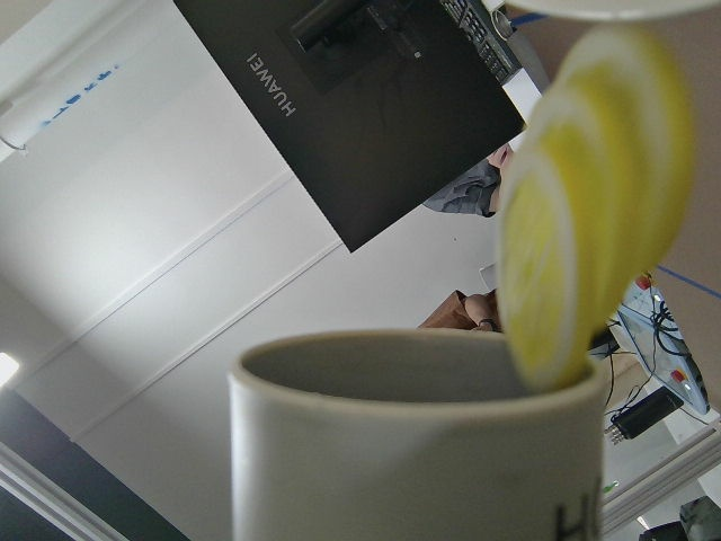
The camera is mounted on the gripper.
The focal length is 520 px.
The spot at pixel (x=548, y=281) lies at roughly 0.143 metres from the camera.
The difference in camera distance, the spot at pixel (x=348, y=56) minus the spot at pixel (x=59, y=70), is -1.415 metres.
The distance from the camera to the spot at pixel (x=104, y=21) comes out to 2.135 metres.
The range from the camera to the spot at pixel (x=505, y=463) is 0.089 metres.
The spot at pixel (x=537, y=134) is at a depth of 0.168 metres.
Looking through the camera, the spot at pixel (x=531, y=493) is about 0.092 metres away.
